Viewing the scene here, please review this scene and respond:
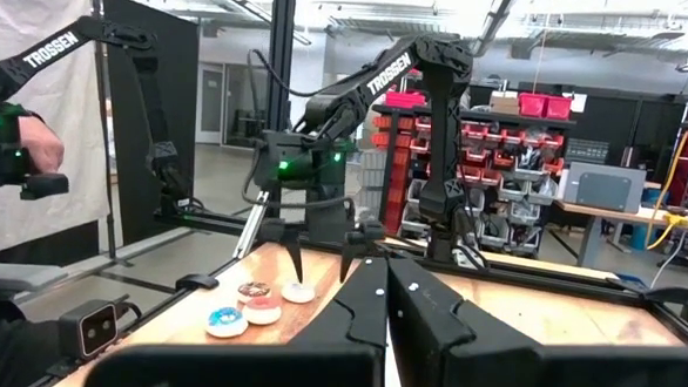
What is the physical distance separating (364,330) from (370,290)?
0.017 meters

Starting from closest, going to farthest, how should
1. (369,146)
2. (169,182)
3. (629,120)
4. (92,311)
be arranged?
(92,311), (169,182), (369,146), (629,120)

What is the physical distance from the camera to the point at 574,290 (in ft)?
2.230

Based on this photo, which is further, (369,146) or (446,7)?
(446,7)

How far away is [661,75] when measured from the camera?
3.764m

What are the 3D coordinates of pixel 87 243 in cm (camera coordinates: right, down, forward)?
(-170.1, 33.2, 251.6)

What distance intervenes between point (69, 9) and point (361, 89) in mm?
2307

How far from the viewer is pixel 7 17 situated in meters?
1.795

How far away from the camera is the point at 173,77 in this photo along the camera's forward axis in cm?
286.2

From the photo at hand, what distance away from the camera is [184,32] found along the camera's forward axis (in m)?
2.897

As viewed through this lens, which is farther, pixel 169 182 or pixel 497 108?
pixel 497 108

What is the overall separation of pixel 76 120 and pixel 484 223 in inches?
102.18

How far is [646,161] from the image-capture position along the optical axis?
3.434 m

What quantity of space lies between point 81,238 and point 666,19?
536.4 centimetres

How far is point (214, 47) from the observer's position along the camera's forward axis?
15.114 feet

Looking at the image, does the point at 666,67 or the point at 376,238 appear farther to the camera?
the point at 666,67

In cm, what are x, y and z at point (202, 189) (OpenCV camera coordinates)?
(-130.8, -3.6, 353.2)

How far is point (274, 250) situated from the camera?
767 millimetres

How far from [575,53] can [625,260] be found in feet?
7.411

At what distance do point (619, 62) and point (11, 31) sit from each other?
16.107ft

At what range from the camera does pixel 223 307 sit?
1.592 ft

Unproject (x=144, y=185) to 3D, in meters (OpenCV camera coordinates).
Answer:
(-1.464, -0.055, 2.807)

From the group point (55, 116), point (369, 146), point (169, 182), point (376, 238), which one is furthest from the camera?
point (369, 146)
